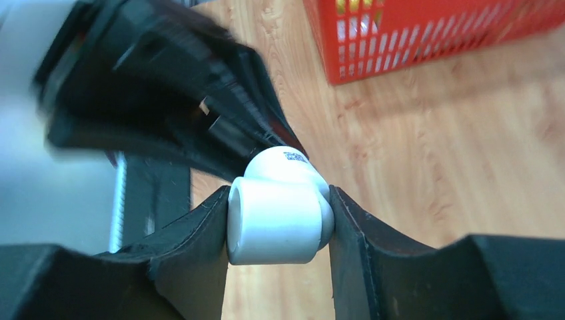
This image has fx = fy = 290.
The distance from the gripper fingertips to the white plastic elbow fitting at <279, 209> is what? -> 4 cm.
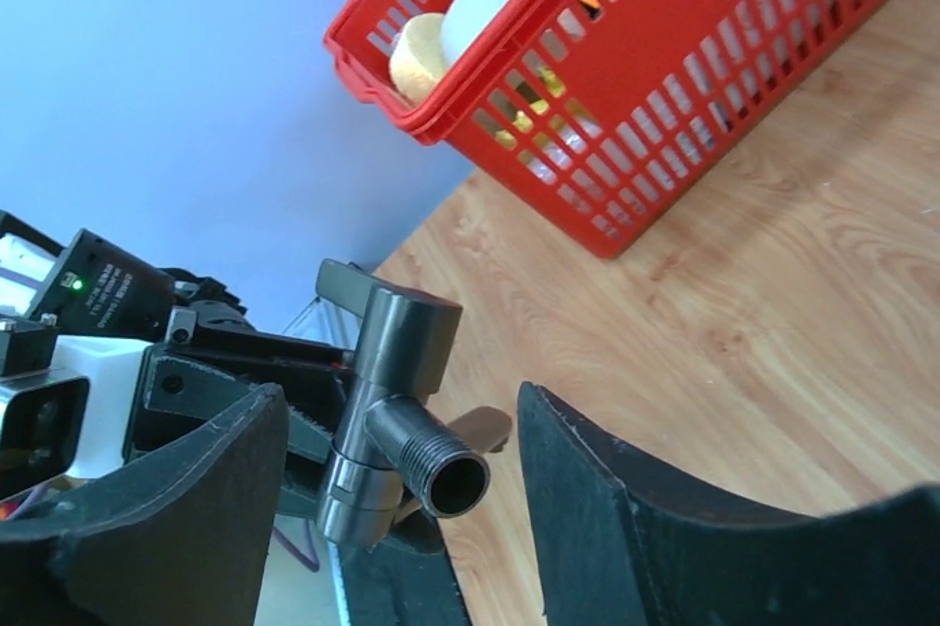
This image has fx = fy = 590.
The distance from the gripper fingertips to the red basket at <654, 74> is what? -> 37 cm.
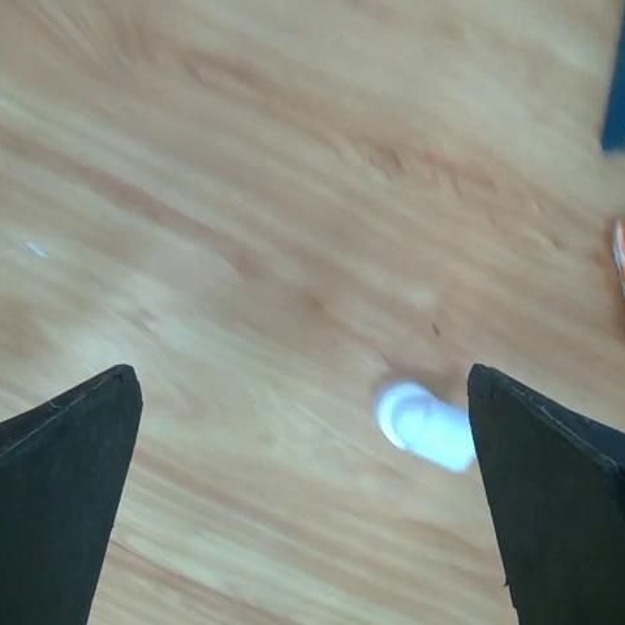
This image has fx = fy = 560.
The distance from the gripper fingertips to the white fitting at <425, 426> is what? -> 17 cm.
